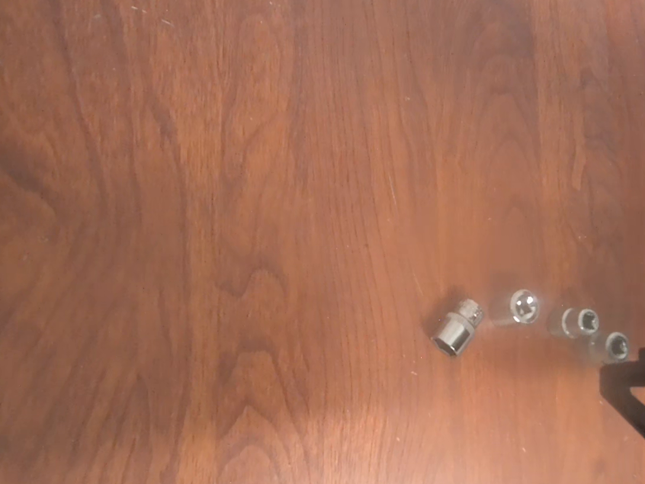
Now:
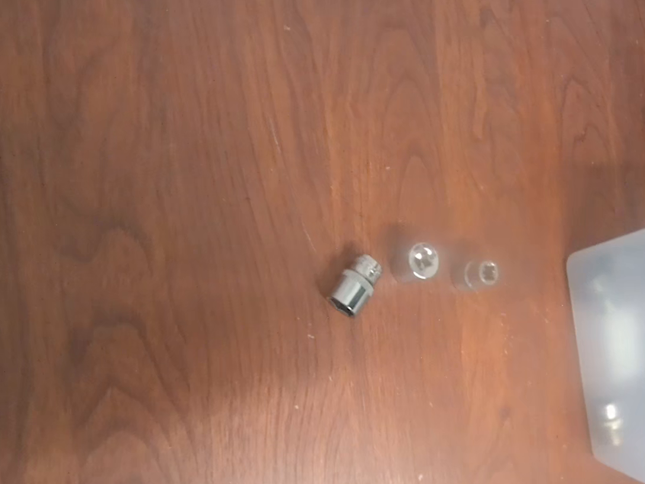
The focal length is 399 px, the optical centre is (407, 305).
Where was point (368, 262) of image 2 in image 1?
[471, 306]
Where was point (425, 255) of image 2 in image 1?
[525, 301]
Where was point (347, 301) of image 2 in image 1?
[451, 341]
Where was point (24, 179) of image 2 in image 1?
[200, 227]
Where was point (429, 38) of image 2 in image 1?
[531, 100]
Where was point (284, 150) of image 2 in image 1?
[399, 203]
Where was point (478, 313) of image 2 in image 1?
[573, 361]
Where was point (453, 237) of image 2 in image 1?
[551, 284]
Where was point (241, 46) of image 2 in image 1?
[369, 115]
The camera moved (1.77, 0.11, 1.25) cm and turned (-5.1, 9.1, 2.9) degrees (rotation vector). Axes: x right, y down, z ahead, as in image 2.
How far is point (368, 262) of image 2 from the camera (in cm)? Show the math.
Match in image 1: (471, 306)
Lens distortion: small
Without the rotation = (471, 306) rotated by (5.1, -9.1, -2.9) degrees = (406, 269)
Parallax in x = 406 - 368 = 38 px
Pixels from centre = 406 - 407 = -1 px
Depth = (focal length · move right - pixels from centre · move ahead) / parallax = (399 · 1.77 - (-1) · 1.25) / 38 = (706.23 - (-1.25)) / 38 = 707.48 / 38 = 18.6 cm
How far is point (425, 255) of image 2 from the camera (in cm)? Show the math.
Match in image 1: (525, 301)
Lens distortion: small
Without the rotation = (525, 301) rotated by (5.1, -9.1, -2.9) degrees = (458, 262)
Parallax in x = 458 - 425 = 33 px
Pixels from centre = 458 - 407 = 51 px
Depth = (focal length · move right - pixels from centre · move ahead) / parallax = (399 · 1.77 - 51 · 1.25) / 33 = (706.23 - 63.75) / 33 = 642.48 / 33 = 19.5 cm
